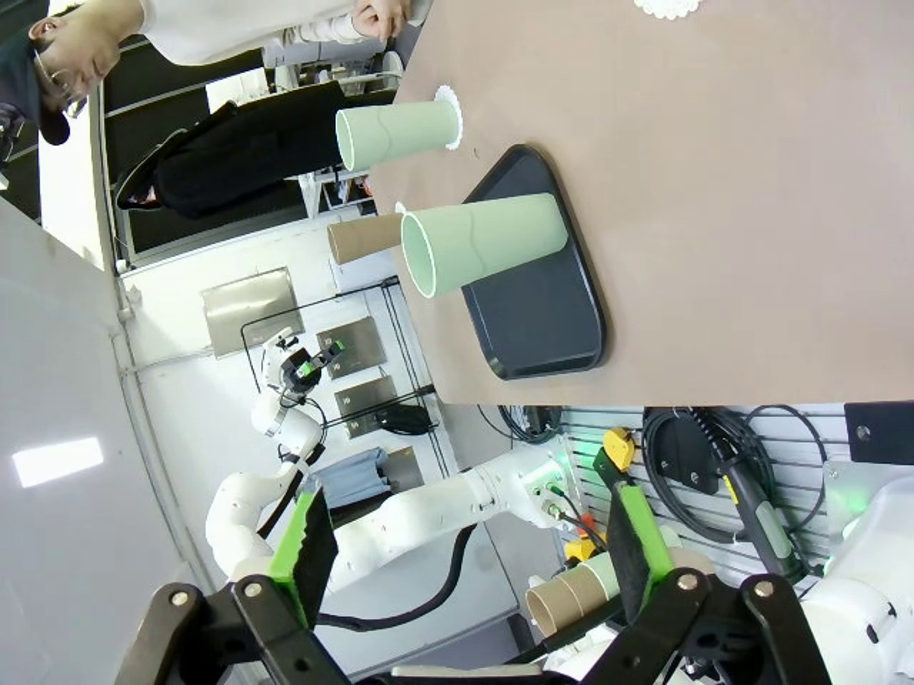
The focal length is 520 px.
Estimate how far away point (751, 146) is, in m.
0.29
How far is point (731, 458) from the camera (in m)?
0.55
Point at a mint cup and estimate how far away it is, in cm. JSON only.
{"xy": [454, 246], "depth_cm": 47.1}
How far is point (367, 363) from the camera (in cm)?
419.1
